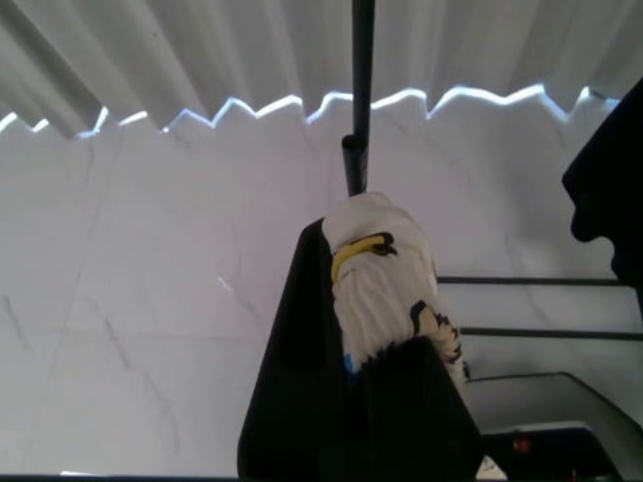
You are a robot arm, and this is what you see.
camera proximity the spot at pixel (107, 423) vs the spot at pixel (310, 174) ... spot at pixel (107, 423)
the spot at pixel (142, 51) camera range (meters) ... 1.24
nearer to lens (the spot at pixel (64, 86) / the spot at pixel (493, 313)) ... spot at pixel (493, 313)
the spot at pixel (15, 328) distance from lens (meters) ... 1.25
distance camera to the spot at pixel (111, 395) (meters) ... 1.15
